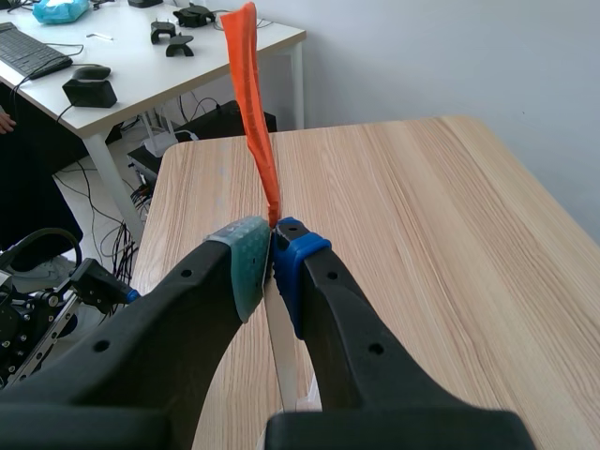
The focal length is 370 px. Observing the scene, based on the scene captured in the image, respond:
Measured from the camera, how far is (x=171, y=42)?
1002mm

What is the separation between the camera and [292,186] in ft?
1.92

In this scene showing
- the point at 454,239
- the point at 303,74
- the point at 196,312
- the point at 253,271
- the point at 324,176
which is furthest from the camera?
the point at 303,74

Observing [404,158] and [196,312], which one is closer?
[196,312]

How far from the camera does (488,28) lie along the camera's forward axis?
765mm

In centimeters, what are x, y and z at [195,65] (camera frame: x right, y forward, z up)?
(-28.7, 94.5, 41.0)

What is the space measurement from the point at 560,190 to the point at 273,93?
930mm

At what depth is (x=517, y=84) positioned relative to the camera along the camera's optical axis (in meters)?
0.79

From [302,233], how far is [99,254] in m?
1.44

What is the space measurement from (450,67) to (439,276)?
632 millimetres

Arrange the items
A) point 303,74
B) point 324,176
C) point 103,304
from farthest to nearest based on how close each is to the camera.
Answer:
1. point 303,74
2. point 324,176
3. point 103,304

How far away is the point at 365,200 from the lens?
554 millimetres

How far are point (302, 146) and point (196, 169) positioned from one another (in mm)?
189

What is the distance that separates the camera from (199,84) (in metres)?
0.91

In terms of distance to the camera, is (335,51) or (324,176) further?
(335,51)

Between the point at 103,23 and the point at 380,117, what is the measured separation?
1013mm

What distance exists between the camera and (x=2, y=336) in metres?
0.30

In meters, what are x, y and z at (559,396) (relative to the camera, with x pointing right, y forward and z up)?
(0.240, 0.343, -0.164)

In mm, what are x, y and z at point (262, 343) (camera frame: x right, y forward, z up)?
(-48, 398, -131)

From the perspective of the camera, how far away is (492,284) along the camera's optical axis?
0.44 m

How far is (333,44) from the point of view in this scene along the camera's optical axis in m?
1.07

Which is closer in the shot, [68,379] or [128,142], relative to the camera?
[68,379]

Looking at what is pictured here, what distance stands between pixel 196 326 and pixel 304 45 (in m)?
1.21
